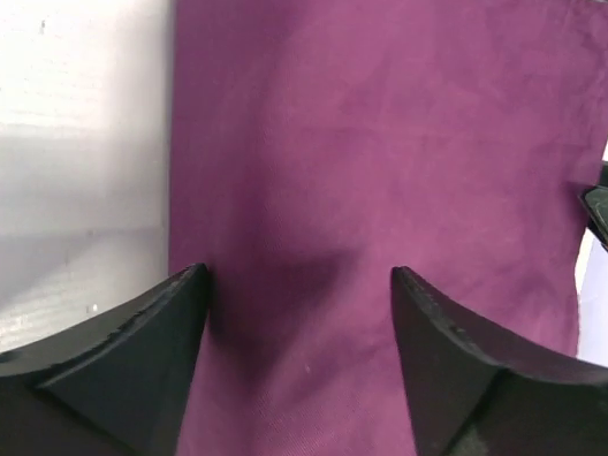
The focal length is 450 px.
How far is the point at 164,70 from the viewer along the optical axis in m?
0.163

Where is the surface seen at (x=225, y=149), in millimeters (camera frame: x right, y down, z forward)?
(-25, -25, 142)

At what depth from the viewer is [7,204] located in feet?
0.457

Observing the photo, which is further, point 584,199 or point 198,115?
point 584,199

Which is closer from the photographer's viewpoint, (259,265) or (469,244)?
(259,265)

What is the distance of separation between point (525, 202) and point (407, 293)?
0.833 ft

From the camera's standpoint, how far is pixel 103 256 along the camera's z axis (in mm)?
164

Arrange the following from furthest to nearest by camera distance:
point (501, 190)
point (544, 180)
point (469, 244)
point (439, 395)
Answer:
point (544, 180), point (501, 190), point (469, 244), point (439, 395)

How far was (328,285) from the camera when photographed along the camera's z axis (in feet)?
0.522

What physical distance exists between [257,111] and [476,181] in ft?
0.621

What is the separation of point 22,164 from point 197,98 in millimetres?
57

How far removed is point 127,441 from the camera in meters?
0.089

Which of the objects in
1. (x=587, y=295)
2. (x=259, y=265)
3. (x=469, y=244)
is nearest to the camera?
(x=259, y=265)

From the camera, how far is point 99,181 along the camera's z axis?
157 millimetres

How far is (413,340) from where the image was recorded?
0.116 m

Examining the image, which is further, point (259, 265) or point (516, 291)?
point (516, 291)

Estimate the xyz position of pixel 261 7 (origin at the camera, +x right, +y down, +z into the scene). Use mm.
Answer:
(-13, -67, 137)

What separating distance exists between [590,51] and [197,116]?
333 millimetres

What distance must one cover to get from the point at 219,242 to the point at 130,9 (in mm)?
83

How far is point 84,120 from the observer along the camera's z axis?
14.8 cm

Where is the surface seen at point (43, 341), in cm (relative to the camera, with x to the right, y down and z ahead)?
(-4.9, 2.1, 8.6)

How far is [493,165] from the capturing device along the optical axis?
0.298 m

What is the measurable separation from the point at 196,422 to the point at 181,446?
0.015 meters
